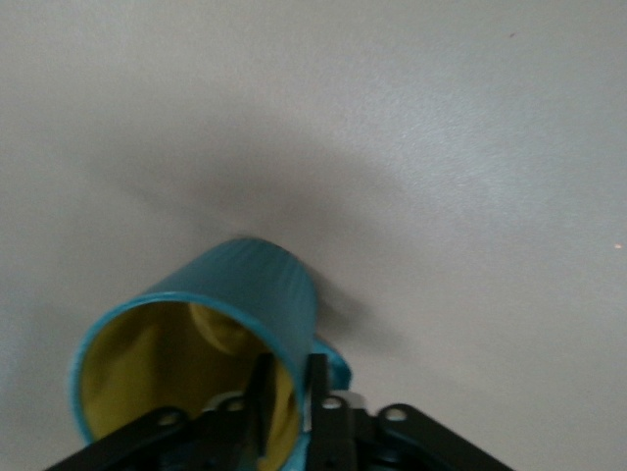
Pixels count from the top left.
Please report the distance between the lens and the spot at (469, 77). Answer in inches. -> about 7.1 in
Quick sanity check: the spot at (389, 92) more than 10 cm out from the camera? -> yes
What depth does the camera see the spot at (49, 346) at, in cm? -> about 22.9 cm
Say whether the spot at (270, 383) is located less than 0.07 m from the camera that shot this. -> no
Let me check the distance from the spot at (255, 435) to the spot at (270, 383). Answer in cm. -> about 2.6 cm
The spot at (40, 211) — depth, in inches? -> about 8.3 in
